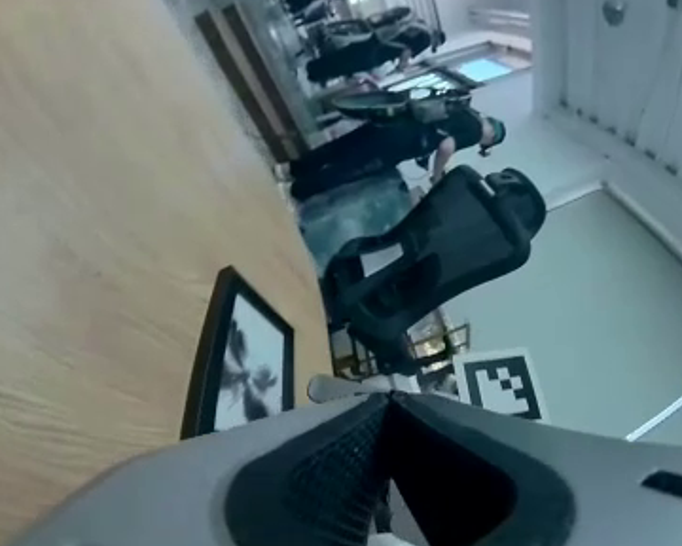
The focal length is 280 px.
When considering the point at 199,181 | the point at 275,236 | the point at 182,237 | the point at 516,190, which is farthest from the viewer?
the point at 516,190

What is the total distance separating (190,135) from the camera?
0.267 m

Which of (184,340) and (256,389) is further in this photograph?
(256,389)

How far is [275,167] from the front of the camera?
1865 mm

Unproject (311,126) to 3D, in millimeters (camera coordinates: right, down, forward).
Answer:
(-298, -1367, 2485)

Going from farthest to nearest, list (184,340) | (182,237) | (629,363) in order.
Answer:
(629,363) → (182,237) → (184,340)

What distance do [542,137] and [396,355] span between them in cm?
279.8

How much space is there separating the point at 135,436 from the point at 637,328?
2.316 metres

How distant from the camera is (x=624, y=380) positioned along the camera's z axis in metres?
1.182

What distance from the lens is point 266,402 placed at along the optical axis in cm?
25.0

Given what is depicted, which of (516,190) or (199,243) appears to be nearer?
(199,243)

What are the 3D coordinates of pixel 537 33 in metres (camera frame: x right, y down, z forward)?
(1.832, -2.313, 1.819)

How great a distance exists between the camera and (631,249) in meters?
1.521

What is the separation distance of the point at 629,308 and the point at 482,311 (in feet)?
3.439

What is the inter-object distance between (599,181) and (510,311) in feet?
5.253

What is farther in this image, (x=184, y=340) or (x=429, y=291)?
(x=429, y=291)

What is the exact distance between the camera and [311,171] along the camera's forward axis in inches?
70.46

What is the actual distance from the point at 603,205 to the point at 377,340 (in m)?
2.399

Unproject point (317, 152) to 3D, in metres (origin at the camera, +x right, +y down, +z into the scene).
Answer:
(-0.170, -0.802, 1.820)

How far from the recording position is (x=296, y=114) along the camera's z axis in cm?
220.4

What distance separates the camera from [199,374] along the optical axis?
194 millimetres

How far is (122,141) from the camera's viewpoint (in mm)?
180

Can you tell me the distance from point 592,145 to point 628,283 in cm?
143.6
